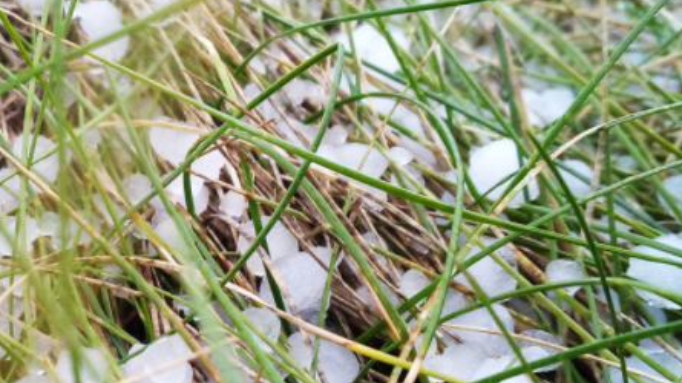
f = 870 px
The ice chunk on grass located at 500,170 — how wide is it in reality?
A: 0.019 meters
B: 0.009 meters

B

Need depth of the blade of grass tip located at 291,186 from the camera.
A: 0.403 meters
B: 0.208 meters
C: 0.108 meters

C

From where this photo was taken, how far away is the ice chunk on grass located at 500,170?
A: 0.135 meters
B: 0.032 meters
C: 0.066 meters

A

